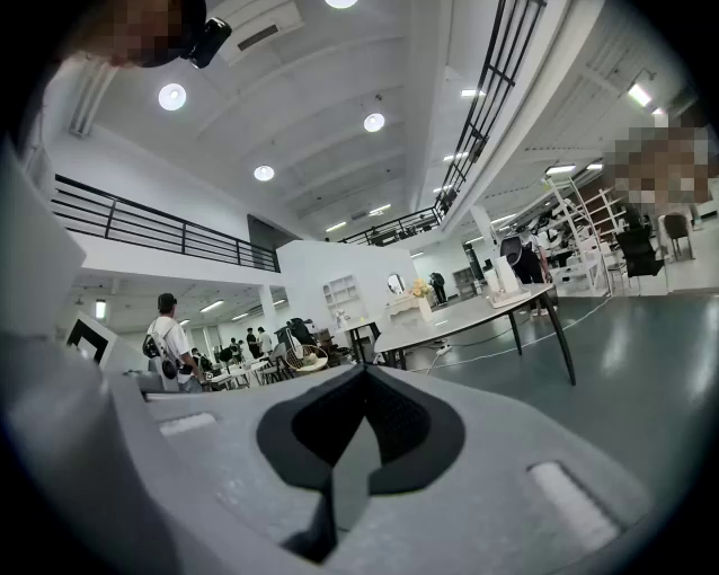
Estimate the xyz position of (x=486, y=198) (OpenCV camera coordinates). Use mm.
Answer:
(3614, -2514, 3832)

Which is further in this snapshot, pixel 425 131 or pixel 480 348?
pixel 425 131

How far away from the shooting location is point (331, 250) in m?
5.041

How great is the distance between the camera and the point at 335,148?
5.087m

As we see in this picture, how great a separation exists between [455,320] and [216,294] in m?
6.414

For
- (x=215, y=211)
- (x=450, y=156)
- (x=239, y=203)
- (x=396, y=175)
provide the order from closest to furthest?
(x=215, y=211)
(x=239, y=203)
(x=450, y=156)
(x=396, y=175)

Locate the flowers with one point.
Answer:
[422, 291]

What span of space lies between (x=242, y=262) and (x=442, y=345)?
5.382m

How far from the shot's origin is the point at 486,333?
7.463 ft

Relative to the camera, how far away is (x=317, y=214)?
329.05 inches

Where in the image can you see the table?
(461, 318)

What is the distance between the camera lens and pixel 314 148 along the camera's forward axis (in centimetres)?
483.6

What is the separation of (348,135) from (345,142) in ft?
0.960

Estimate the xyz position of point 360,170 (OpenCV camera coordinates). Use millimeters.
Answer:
(3, -5002, 6438)

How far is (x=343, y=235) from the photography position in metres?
9.841

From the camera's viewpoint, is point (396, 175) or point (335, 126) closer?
point (335, 126)

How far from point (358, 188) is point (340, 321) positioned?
716.5 centimetres

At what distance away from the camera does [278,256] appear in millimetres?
5573

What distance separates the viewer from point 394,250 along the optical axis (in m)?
4.807
